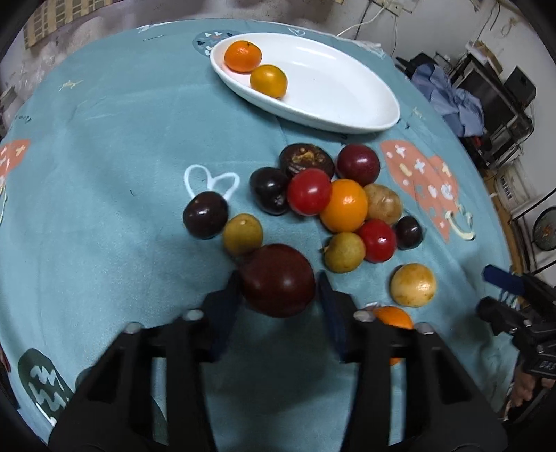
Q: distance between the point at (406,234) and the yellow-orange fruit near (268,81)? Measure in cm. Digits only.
18.6
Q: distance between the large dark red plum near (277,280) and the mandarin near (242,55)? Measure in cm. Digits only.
24.1
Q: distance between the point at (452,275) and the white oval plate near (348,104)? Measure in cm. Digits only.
24.4
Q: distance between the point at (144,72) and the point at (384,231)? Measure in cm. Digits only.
32.8
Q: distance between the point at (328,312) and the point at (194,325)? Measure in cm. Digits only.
5.7
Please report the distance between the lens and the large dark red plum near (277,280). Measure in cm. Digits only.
10.0
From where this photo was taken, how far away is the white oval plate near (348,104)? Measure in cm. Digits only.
23.8
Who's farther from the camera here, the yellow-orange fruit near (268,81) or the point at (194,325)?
yellow-orange fruit near (268,81)
